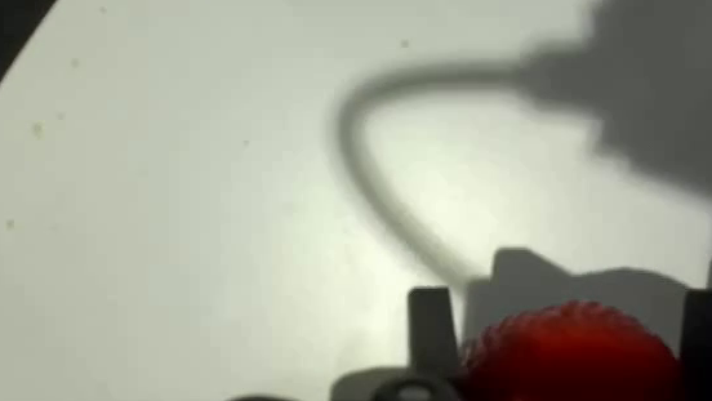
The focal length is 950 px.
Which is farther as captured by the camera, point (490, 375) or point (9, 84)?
point (9, 84)

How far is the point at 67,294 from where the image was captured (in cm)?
24.0

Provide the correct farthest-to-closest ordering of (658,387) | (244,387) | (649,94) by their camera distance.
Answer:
(244,387) → (649,94) → (658,387)

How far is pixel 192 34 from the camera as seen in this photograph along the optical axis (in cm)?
23.0

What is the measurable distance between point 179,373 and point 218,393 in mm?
11

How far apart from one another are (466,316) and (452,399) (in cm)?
9.1

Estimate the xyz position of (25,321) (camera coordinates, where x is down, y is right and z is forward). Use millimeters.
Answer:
(31, -83, 243)

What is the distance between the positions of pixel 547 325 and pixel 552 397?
0.56 inches

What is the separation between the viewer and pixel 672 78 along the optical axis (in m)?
0.202

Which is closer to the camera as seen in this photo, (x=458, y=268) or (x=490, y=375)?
(x=490, y=375)

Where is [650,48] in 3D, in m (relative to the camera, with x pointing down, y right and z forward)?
(-0.033, 0.064, 0.203)

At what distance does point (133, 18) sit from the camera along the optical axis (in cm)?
23.4

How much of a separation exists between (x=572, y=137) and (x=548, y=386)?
0.068 m

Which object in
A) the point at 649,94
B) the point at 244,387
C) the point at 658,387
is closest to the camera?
the point at 658,387

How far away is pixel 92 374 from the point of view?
0.782ft

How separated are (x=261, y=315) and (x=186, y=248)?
0.081ft

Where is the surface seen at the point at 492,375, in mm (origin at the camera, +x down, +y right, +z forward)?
(31, 24, 166)

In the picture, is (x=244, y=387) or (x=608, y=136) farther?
(x=244, y=387)

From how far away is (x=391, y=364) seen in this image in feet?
0.719

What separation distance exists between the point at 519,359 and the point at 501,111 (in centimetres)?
6.7

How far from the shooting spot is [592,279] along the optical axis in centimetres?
20.7

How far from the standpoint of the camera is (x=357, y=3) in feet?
0.720

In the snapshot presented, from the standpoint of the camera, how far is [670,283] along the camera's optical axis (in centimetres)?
20.3
